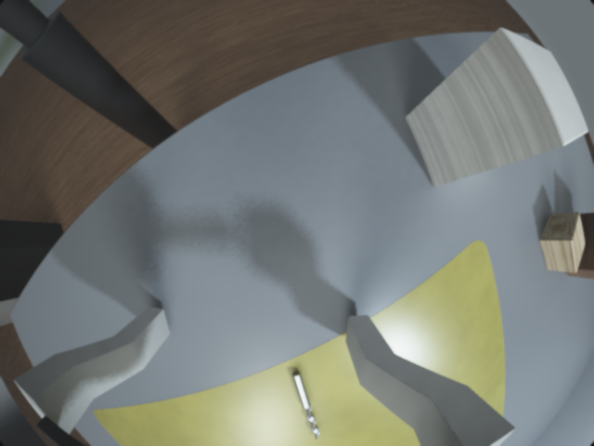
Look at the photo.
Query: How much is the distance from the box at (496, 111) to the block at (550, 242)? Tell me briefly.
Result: Estimated: 6.1 inches.
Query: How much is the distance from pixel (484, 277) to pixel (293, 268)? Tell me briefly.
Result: Estimated: 4.9 inches.
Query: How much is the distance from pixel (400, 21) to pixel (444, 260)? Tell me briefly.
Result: Estimated: 61.1 inches.
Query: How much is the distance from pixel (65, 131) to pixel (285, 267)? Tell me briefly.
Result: Estimated: 63.4 inches.
